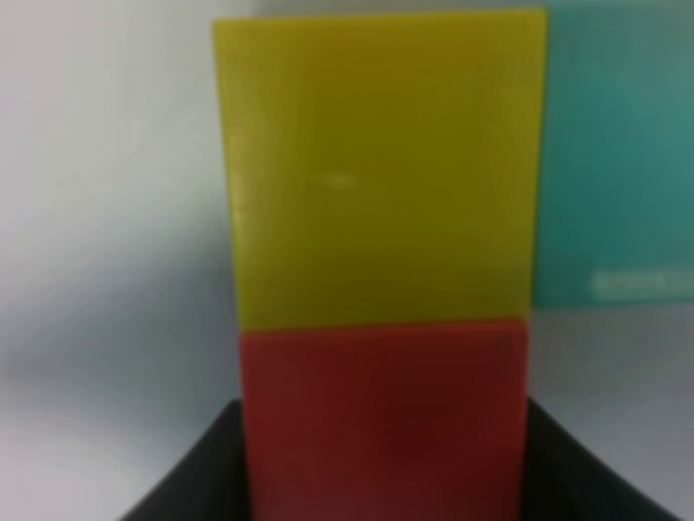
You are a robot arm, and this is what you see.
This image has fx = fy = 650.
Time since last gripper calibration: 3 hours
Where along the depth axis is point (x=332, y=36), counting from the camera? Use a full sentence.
The range from the camera to point (x=332, y=36) is 0.083 m.

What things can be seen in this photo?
There is a yellow block, a red block, a teal block, and dark gripper parts on a pale grey surface.

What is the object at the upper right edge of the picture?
It is a teal block-like object with a flat face, partly cut off by the edge.

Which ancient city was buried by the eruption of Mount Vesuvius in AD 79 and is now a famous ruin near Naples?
Pompeii was buried by that eruption.

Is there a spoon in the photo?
No, there is no spoon in view.

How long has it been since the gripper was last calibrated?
3 hours

